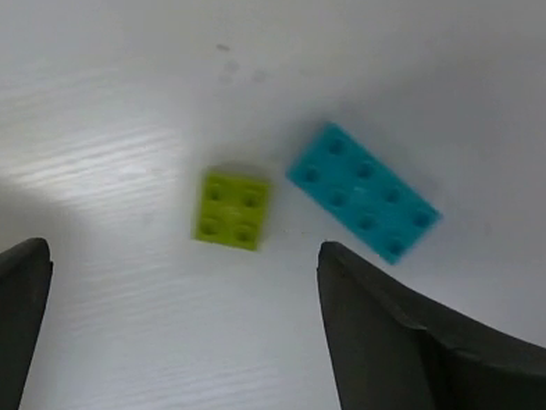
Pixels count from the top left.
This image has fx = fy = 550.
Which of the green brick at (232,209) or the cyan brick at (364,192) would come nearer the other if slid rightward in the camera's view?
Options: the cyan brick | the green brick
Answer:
the green brick
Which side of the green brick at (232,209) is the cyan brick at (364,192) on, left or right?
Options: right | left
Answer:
right
